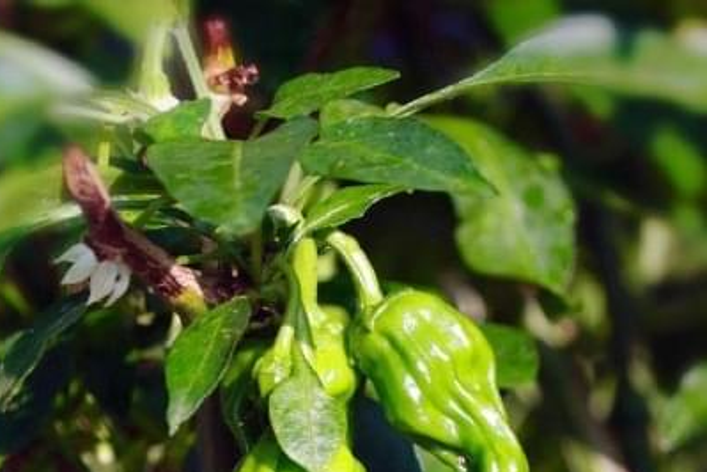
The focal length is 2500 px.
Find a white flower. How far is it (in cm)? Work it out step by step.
Pixel: (96, 274)
Edges: (62, 252), (124, 293)
Apparent span = sqrt((124 - 62)^2 + (293 - 252)^2) = 74 px
Real span: about 1.9 cm
Distance = focal length * real span / apparent span = 2500 * 1.9 / 74 = 64.2 cm
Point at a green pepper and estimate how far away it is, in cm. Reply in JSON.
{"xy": [440, 398], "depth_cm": 62.4}
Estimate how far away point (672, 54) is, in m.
0.56
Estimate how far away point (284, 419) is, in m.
0.60
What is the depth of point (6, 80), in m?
0.50
